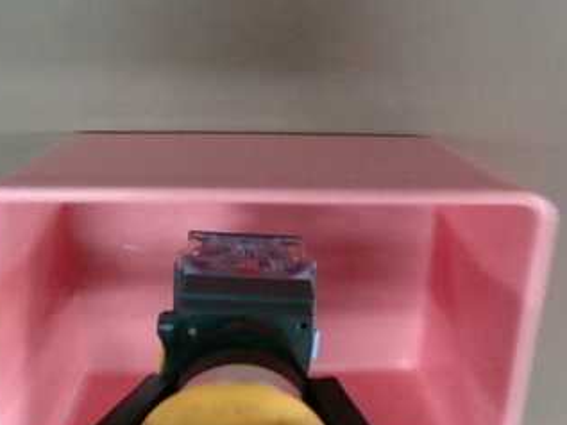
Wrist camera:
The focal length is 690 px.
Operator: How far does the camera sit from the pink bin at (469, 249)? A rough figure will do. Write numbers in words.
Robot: Two hundred seventeen millimetres
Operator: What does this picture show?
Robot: A pink rectangular bin on a plain greyish surface is seen from above, with a dark device that has a clear top and a round yellow part in front of it.
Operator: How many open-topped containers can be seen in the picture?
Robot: Just one
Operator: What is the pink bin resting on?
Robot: The pink bin is on a plain greyish surface.
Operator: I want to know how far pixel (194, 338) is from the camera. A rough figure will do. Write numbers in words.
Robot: One hundred fifty-nine millimetres
